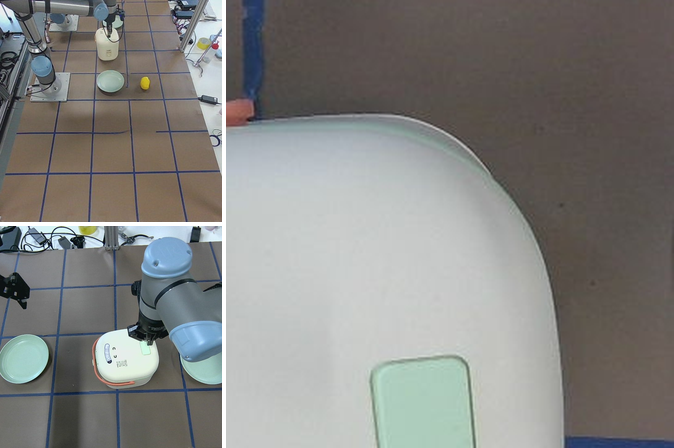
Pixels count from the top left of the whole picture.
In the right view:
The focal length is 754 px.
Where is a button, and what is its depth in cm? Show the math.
Location: (424, 435)
Edge pixels: (376, 442), (474, 433)
Apparent span = √((474 − 376)² + (442 − 433)²) = 98 px
Physical span ≈ 2.6 cm
Distance from the camera = focal length × physical span ÷ apparent span = 754 × 2.6 ÷ 98 = 20.0 cm
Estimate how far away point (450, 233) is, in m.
0.195
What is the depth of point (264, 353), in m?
0.193
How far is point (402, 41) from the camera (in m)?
0.361
